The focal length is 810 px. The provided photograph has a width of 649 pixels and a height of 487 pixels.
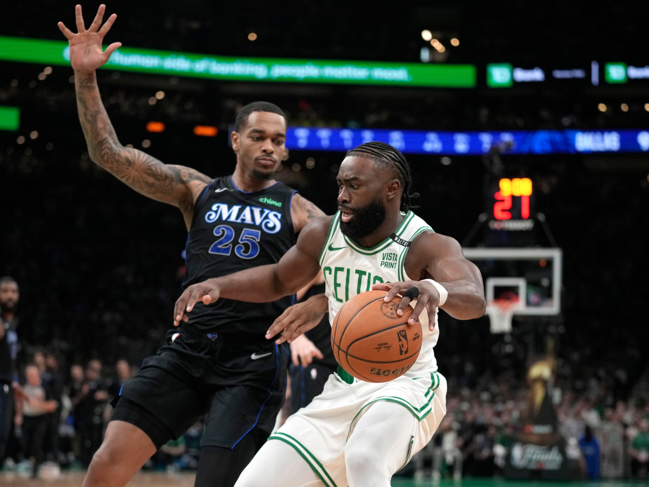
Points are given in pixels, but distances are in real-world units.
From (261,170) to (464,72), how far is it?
20909 mm

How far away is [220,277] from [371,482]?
4.32 ft

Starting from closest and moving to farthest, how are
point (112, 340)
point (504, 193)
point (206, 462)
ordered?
point (206, 462), point (504, 193), point (112, 340)

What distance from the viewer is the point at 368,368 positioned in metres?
3.47

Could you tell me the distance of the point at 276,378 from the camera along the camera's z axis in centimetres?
448

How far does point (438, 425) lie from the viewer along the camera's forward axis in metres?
3.96

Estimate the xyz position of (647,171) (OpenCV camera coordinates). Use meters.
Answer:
(10.85, -2.40, 27.37)

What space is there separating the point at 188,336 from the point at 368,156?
1441mm

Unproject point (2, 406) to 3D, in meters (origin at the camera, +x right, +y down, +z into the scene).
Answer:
(-3.02, 1.53, 7.59)

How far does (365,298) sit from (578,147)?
21.1 metres

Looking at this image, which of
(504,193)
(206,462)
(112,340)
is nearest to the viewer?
(206,462)

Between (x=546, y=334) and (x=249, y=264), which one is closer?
(x=249, y=264)

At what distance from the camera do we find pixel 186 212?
5.01 meters

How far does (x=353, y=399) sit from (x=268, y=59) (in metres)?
20.9

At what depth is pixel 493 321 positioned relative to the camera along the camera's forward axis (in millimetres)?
15141

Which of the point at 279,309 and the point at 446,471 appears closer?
the point at 279,309

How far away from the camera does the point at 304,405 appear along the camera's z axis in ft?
21.5

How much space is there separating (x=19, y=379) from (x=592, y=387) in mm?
13486

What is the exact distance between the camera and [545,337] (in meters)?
16.5

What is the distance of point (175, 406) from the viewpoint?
4.25 metres

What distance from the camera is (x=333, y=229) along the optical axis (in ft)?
13.5

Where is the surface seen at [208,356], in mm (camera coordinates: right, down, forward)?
(-624, 608, 4377)
